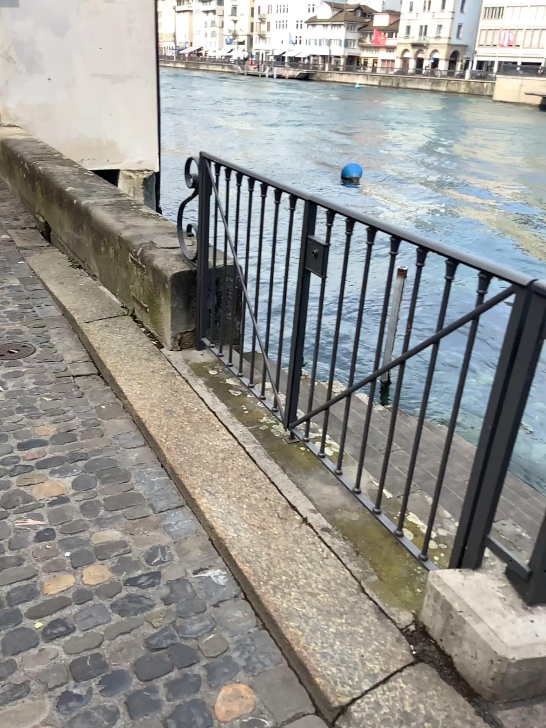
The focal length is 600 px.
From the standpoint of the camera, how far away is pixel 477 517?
63.4 inches

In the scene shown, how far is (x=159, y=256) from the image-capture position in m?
3.48

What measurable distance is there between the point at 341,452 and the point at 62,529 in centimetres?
113

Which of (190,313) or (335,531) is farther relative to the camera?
(190,313)

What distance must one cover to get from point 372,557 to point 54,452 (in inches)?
54.7

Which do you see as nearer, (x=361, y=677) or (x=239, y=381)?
(x=361, y=677)

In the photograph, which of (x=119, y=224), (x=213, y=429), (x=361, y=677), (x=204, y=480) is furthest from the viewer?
(x=119, y=224)

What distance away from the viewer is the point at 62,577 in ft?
6.21

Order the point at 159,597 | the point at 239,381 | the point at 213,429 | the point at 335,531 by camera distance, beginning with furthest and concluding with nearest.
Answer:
the point at 239,381 > the point at 213,429 > the point at 335,531 > the point at 159,597

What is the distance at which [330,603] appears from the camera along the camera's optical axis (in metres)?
1.80

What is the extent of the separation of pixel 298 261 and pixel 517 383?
1.03 metres

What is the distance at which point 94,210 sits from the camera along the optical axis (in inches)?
172

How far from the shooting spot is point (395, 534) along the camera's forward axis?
2098 mm

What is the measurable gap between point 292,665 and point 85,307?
289 centimetres

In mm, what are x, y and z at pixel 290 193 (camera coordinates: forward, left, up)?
(2201, -67, 594)

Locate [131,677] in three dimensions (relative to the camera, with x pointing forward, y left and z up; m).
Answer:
(1.60, 0.37, -0.85)

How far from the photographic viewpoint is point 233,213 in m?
2.76

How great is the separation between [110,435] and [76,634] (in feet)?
3.62

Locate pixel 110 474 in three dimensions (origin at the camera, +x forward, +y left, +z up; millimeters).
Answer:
(2422, 647, -478)

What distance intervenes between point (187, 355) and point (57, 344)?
877 mm

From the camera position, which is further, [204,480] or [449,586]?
[204,480]

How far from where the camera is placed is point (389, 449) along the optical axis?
2.82 metres

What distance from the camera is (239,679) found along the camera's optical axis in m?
1.62
